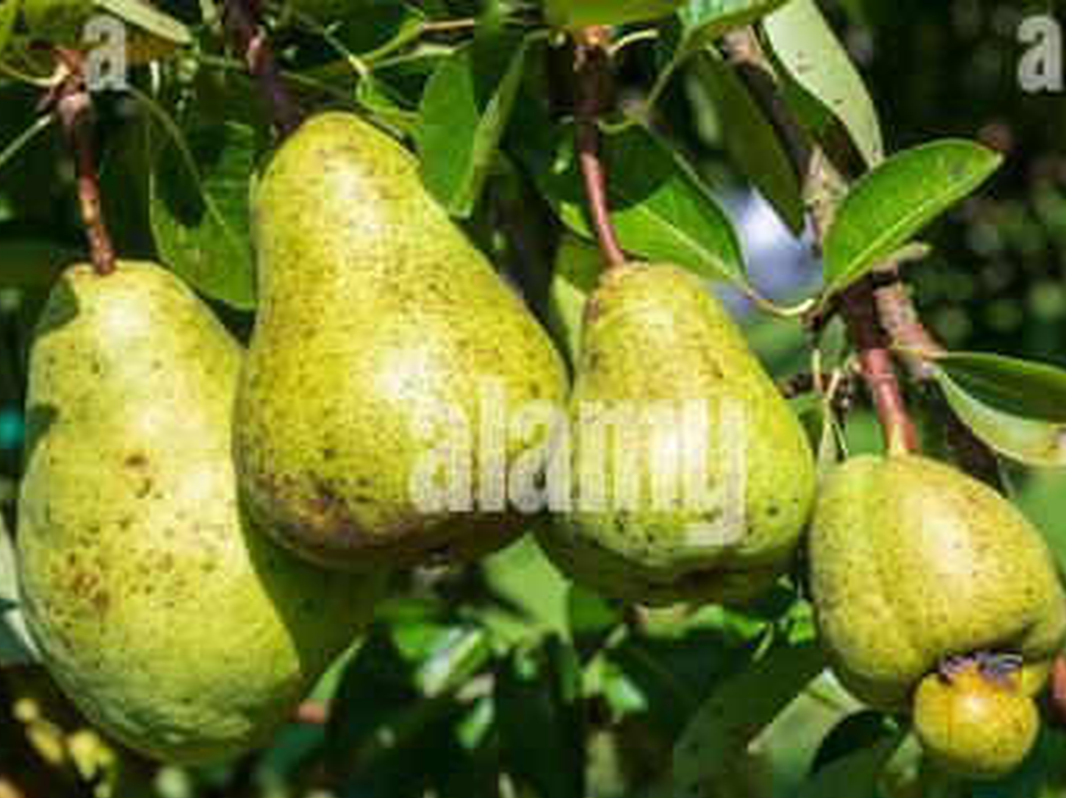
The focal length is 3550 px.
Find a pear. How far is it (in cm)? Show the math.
Location: (160, 531)
Edge pixels: (85, 269), (229, 755)
Size in pixels = sqrt((229 - 85)^2 + (755 - 269)^2) = 507 px
Real size: about 11.0 cm
Depth = focal length * real size / size in pixels = 3550 * 11.0 / 507 = 77.0 cm
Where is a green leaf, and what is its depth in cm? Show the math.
Location: (646, 201)
Edge pixels: (547, 144), (743, 266)
Size in pixels = sqrt((743 - 547)^2 + (266 - 144)^2) = 231 px
Real size: about 5.2 cm
Depth = focal length * real size / size in pixels = 3550 * 5.2 / 231 = 79.9 cm
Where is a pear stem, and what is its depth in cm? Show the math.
Location: (593, 135)
Edge pixels: (587, 29), (606, 266)
Size in pixels = sqrt((606 - 587)^2 + (266 - 29)^2) = 238 px
Real size: about 5.3 cm
Depth = focal length * real size / size in pixels = 3550 * 5.3 / 238 = 79.1 cm
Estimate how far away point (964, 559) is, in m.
0.73
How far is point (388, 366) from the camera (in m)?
0.72
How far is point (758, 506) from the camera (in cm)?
72.7
